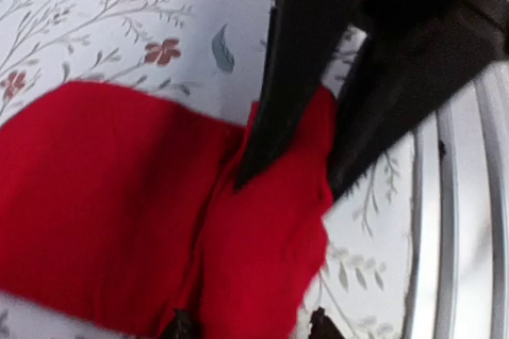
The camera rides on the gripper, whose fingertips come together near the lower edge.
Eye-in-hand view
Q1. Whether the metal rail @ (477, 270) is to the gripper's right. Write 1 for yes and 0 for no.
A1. 1

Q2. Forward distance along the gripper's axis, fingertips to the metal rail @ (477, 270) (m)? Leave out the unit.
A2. 0.028

